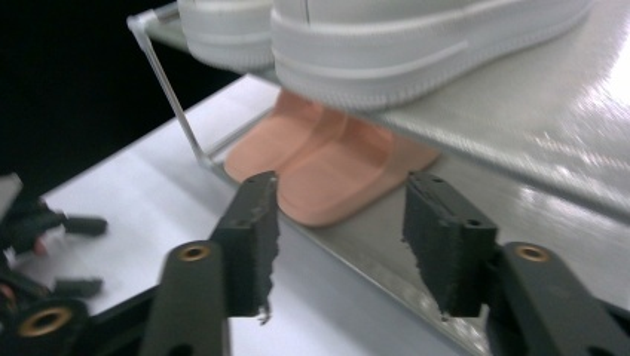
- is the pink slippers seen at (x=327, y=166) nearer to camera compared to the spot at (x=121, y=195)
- Yes
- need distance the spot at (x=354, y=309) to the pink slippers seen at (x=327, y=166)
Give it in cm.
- The estimated distance from the pink slippers seen at (x=327, y=166) to the spot at (x=354, y=309) is 15.1 cm.
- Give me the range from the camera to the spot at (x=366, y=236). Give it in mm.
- The spot at (x=366, y=236) lies at roughly 328 mm from the camera.
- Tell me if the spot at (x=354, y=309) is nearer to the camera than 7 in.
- No
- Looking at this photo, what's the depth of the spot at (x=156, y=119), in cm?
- In camera coordinates, the spot at (x=156, y=119) has a depth of 129.4 cm.
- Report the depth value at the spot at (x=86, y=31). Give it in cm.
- Looking through the camera, the spot at (x=86, y=31) is about 99.8 cm away.
